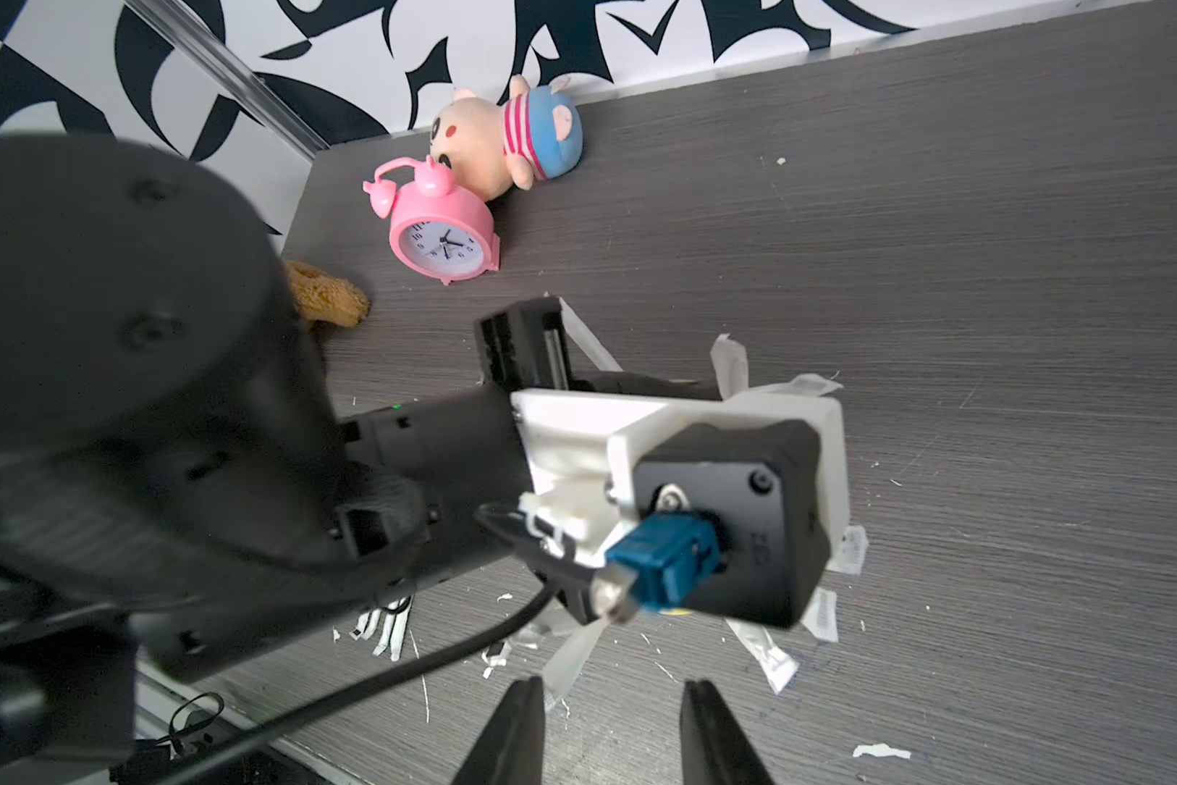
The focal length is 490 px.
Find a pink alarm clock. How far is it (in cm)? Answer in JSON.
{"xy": [444, 239], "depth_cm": 50.6}
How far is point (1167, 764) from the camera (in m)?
0.27
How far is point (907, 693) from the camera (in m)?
0.32
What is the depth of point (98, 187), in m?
0.08
